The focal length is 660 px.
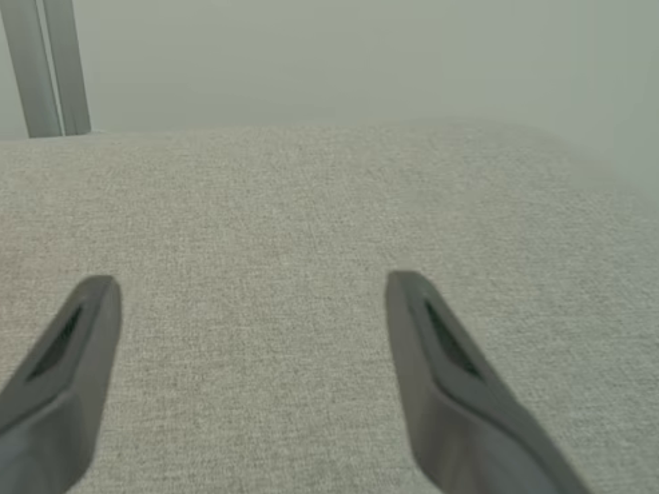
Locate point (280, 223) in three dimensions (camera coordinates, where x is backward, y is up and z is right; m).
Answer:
(-0.352, 0.013, -0.027)

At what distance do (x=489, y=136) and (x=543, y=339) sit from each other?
0.234 m

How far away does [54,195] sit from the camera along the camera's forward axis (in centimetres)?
36.1

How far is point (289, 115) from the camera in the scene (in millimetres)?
793

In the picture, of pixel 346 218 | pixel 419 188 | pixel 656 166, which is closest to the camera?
pixel 346 218

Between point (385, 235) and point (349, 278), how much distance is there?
0.046 metres

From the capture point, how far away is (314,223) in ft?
1.167

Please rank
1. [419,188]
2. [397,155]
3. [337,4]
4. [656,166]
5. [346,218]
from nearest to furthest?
[346,218]
[419,188]
[397,155]
[337,4]
[656,166]

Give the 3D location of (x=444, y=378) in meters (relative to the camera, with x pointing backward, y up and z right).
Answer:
(-0.086, -0.017, 0.014)

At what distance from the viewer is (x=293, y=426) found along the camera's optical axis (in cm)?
24.0

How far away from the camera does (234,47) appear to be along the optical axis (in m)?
0.733

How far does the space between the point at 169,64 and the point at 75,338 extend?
27.36 inches

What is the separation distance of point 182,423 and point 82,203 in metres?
0.173

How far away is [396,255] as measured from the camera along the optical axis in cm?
33.9

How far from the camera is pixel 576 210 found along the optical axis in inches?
15.93

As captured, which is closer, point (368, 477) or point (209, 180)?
point (368, 477)

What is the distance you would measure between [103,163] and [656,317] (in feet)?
1.038

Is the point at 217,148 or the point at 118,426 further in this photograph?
the point at 217,148

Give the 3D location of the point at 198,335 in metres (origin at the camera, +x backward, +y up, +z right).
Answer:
(-0.271, -0.037, -0.055)

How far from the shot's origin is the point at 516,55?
0.811 meters

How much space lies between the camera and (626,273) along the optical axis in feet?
1.161

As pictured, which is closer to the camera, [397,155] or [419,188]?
[419,188]

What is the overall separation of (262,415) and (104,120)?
600mm
